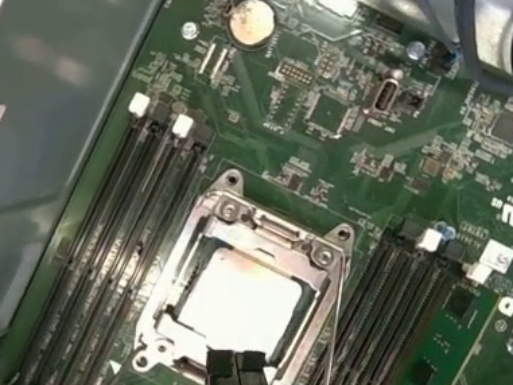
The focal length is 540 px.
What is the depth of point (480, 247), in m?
0.238
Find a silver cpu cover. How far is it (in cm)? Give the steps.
Pixel: (249, 280)
Endpoints: (167, 260), (317, 335)
Size in the image = sqrt((317 - 167)^2 + (335 - 260)^2) = 168 px
True size: about 7.6 cm
Depth = focal length * true size / size in the image = 540 * 7.6 / 168 = 24.4 cm
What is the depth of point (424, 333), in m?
0.233
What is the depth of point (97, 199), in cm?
24.1
